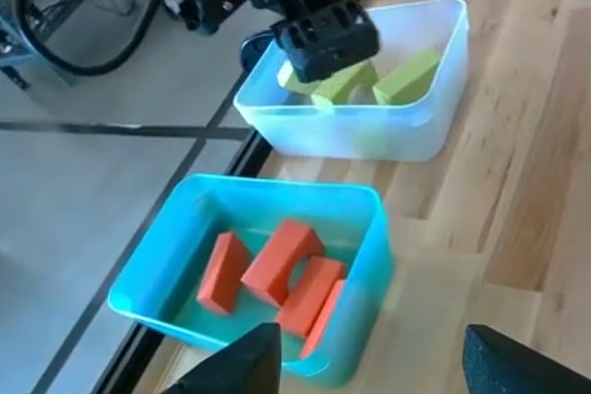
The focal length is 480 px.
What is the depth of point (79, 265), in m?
2.002
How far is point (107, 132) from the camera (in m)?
2.576
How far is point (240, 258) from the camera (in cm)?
39.3
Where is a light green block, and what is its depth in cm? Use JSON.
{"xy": [400, 89], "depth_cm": 40.9}
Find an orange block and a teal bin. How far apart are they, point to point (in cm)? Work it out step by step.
Orange block: at (292, 245), depth: about 35.5 cm
Teal bin: at (216, 203), depth: about 41.1 cm
Difference in the image plane: about 8.0 cm
Depth difference = 41.1 - 35.5 = 5.6 cm
Distance = sqrt(difference in the image plane^2 + depth difference^2) = sqrt(8.0^2 + 5.6^2) = 9.8 cm
